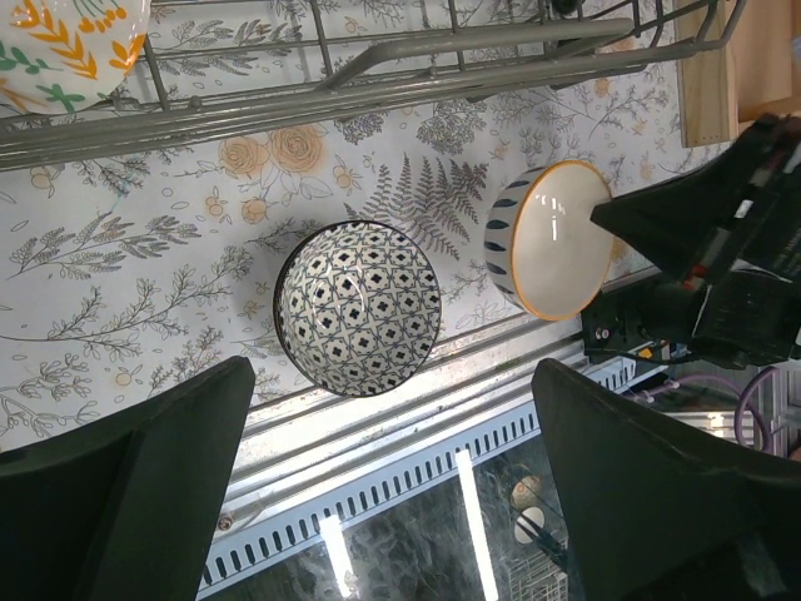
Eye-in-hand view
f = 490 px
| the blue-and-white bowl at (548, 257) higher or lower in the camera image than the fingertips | higher |
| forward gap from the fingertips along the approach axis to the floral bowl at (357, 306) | 5.7 inches |
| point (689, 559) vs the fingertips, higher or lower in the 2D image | lower |
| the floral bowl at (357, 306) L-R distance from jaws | left 1.2 inches |
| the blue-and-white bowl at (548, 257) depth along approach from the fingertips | 7.0 inches |
